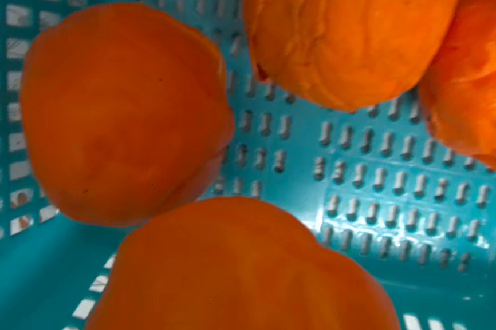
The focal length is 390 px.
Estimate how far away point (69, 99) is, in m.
0.113
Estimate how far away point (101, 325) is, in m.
0.079
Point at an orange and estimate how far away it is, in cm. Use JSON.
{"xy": [128, 116], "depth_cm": 11.4}
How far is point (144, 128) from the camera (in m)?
0.115
